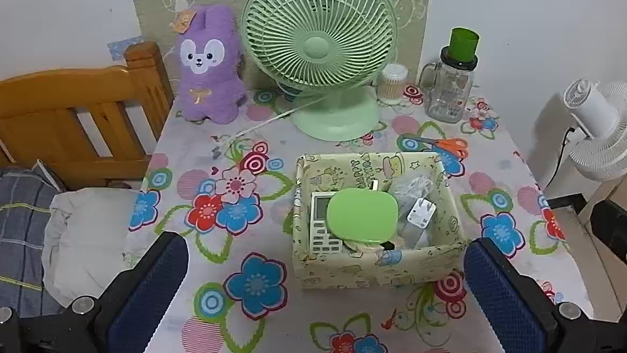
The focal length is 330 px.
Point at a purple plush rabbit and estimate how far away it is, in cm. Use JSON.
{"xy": [209, 87], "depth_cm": 58.9}
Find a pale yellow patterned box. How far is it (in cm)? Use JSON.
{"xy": [318, 172], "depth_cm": 46.1}
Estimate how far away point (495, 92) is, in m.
0.790
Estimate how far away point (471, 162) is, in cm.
56.6
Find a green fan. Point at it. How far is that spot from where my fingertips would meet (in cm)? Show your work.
Where the fingertips would meet: at (323, 226), depth: about 13.1 cm
Green fan: at (318, 23), depth: about 40.3 cm
Forward = object depth - fingertip depth = 40.3 - 13.1 = 27.2 cm
Right of the fingertips: about -0.7 cm
Down from the fingertips: about -18.1 cm
Total distance = sqrt(forward^2 + right^2 + down^2) = sqrt(27.2^2 + (-0.7)^2 + (-18.1)^2) = 32.7 cm
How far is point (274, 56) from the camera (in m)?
0.454
